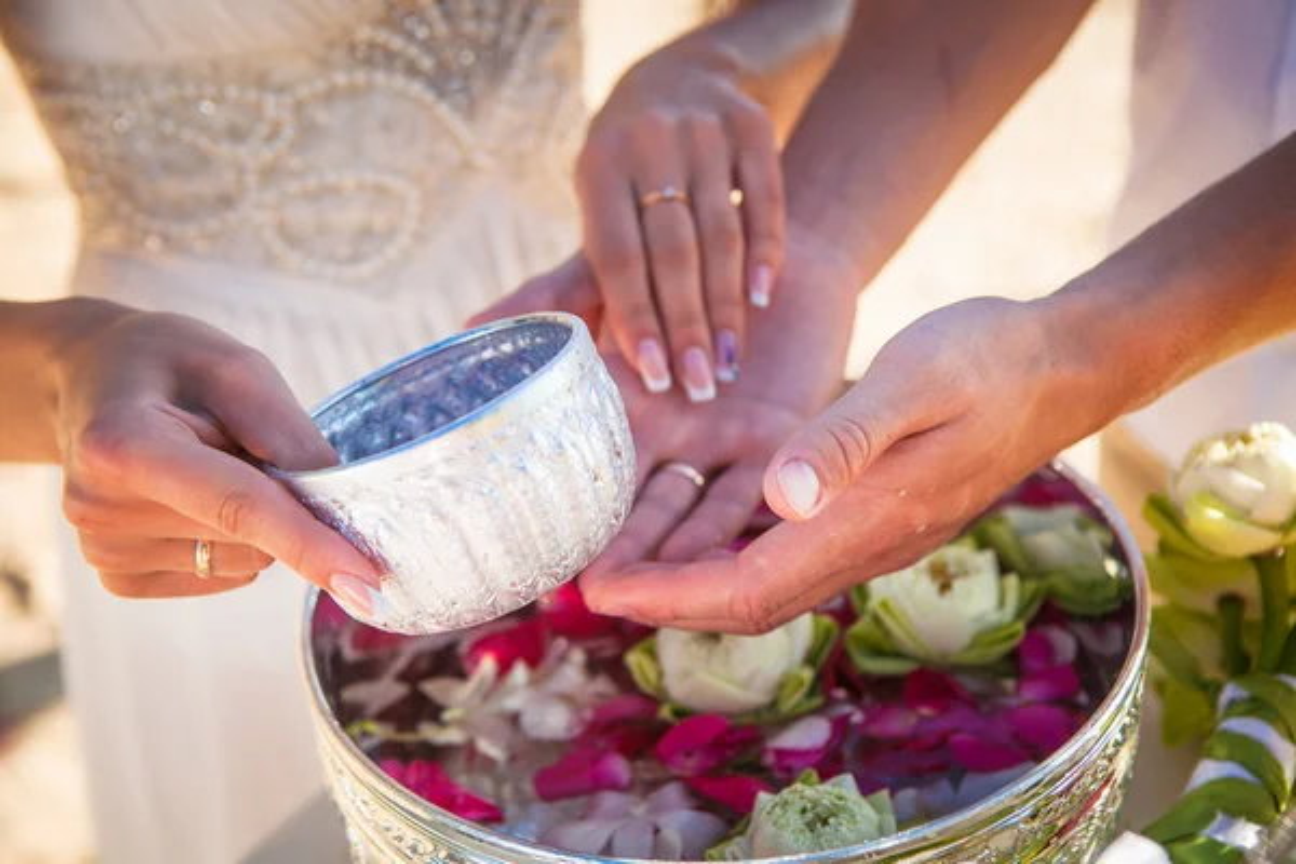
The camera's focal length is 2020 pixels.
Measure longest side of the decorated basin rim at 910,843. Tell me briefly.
I'd say 0.300 meters.
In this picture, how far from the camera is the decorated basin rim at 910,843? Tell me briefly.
Its depth is about 0.722 meters.
